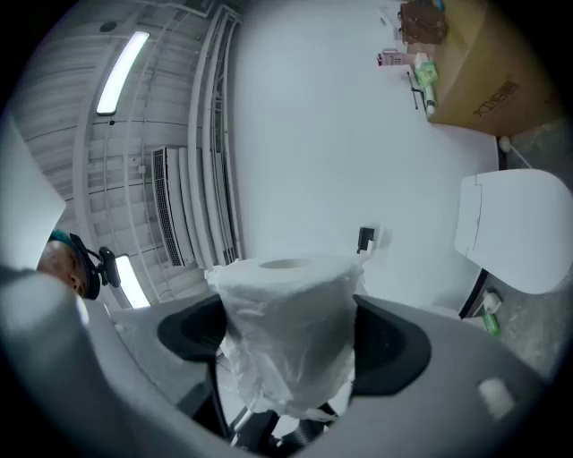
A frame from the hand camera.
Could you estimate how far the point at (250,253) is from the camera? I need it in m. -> Around 1.863 m.
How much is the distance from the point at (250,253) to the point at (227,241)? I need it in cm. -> Around 36.3 cm.
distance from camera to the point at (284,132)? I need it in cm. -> Around 113.8 cm.
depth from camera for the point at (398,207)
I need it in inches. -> Around 31.0 in.
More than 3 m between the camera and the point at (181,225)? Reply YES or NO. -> NO.
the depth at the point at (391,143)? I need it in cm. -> Around 70.3 cm.
